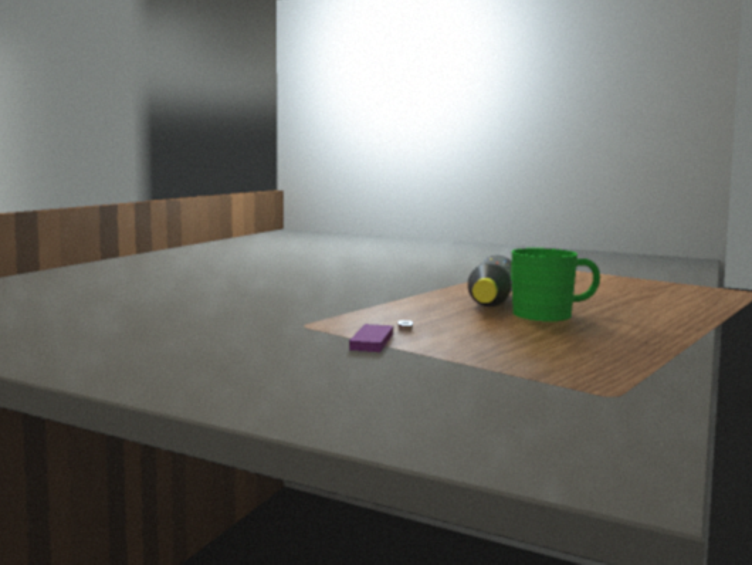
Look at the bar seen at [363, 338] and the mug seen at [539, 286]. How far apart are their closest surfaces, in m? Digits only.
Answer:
0.186
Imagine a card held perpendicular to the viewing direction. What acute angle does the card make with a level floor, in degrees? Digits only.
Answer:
79
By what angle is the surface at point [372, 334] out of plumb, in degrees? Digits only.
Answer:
90
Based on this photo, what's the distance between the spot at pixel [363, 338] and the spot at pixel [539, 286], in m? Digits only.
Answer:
0.253
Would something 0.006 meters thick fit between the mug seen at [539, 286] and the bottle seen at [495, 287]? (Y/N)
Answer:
Y
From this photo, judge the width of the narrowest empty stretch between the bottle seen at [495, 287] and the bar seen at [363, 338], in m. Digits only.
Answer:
0.159
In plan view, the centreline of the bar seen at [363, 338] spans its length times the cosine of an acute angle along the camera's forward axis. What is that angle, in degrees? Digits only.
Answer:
12
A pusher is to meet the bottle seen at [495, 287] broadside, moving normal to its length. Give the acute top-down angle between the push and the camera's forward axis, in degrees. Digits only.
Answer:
73
